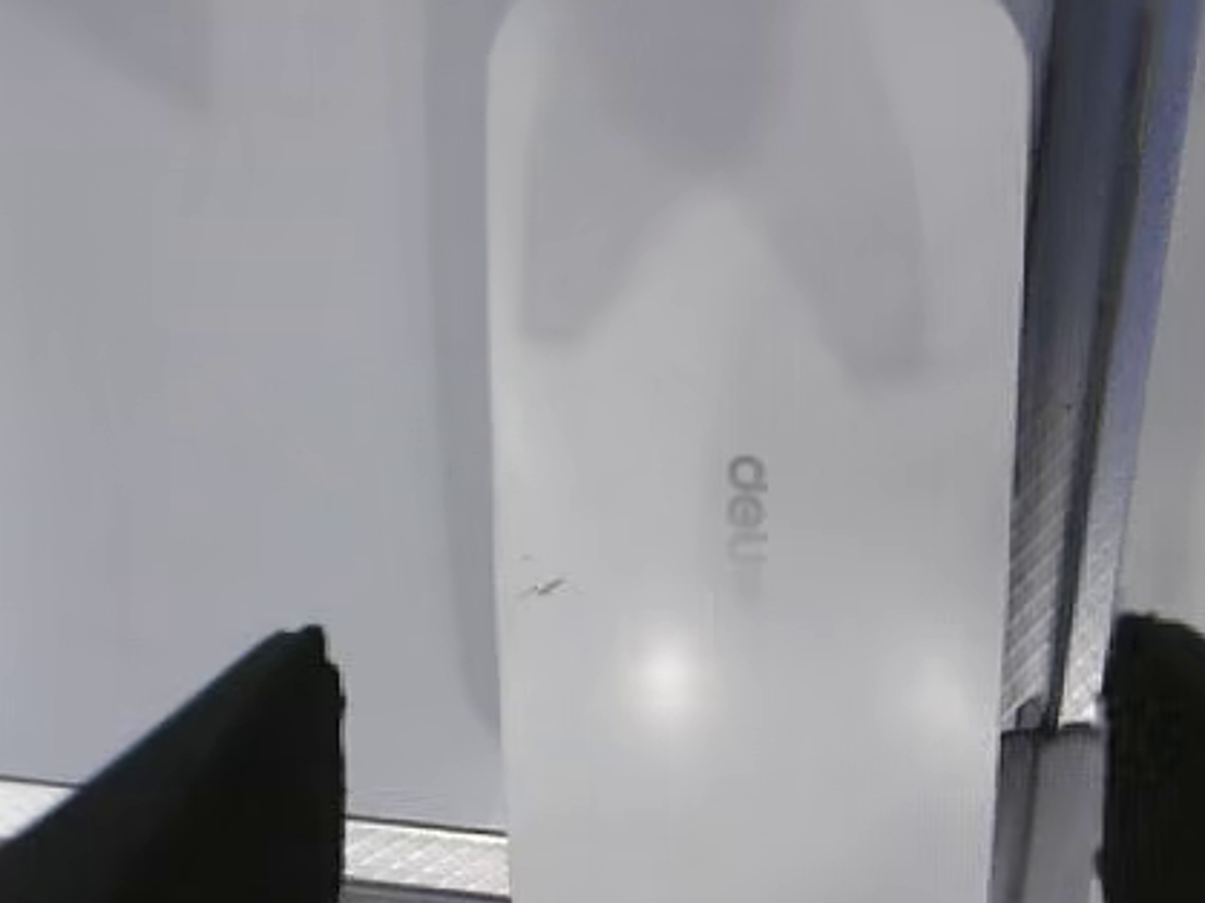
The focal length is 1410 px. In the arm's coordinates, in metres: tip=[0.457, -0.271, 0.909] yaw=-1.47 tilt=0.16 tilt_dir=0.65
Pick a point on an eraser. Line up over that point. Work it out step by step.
Eraser: pixel (752, 467)
Spot straight below the gripper: (743, 486)
Gap right in the picture ≈ 0.001 m
Gap up in the picture ≈ 0.003 m
Picture right, in the arm's axes = (cos(yaw), sin(yaw)) = (cos(-1.47), sin(-1.47)) = (0.101, -0.995)
Picture up, in the arm's axes = (-sin(yaw), cos(yaw)) = (0.995, 0.101)
Move = gap right × picture right + gap up × picture up = 0.001 × (0.101, -0.995) + 0.003 × (0.995, 0.101) = (0.003, -0.001) m
Target = tip + move = (0.457, -0.271) + (0.003, -0.001) = (0.460, -0.272) m
Length of the move = √(0.003² + (-0.001)²) = 0.003 m
Lined up before moving (within 0.02 m)? 0.003 < 0.02, so yes
